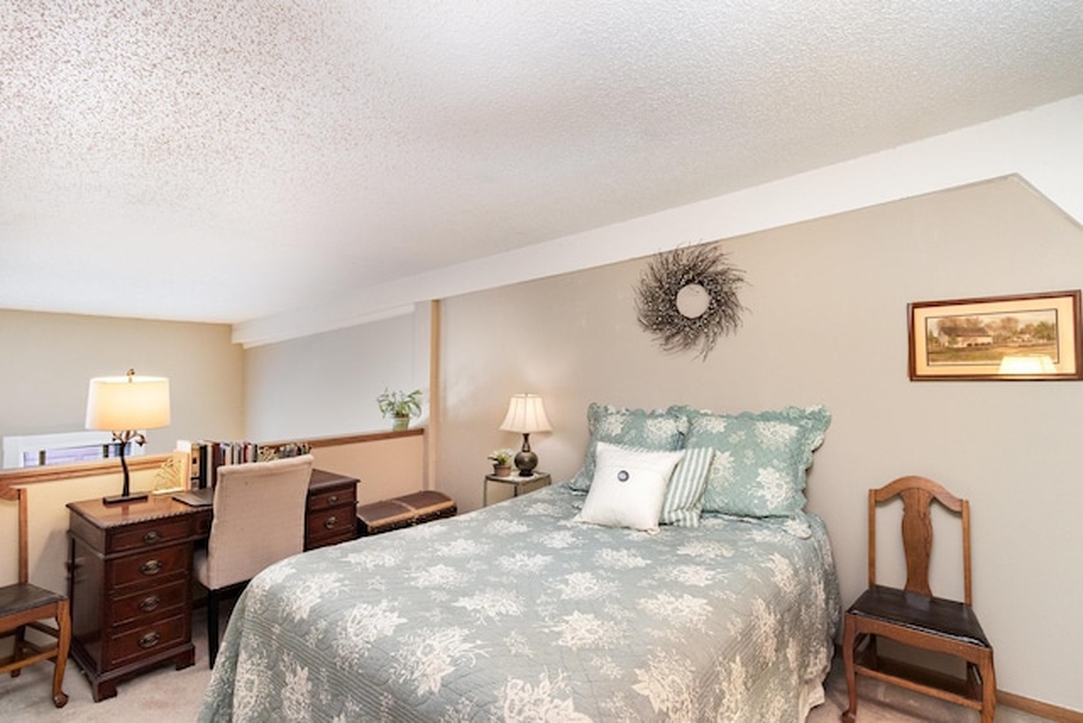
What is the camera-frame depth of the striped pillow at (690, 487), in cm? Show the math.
Edge pixels: (696, 447), (679, 526)
Actual span across the line of sight ≈ 37.8 cm
Apparent span = √((696 − 679)² + (526 − 447)²) = 81 px
Focal length ≈ 500 px
Depth = focal length × actual span ÷ apparent span = 500 × 37.8 ÷ 81 = 233.3 cm
